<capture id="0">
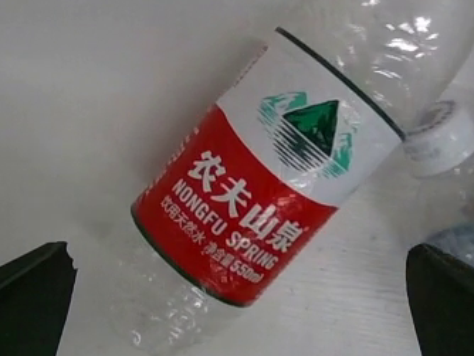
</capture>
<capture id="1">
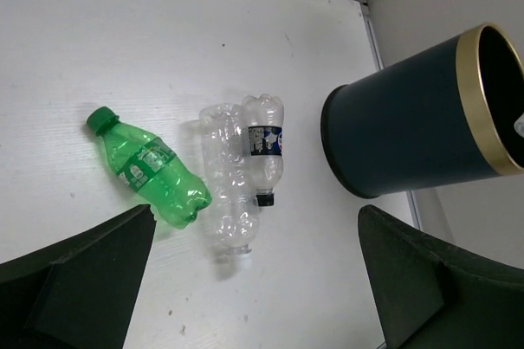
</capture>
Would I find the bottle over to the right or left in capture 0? right
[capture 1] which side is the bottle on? left
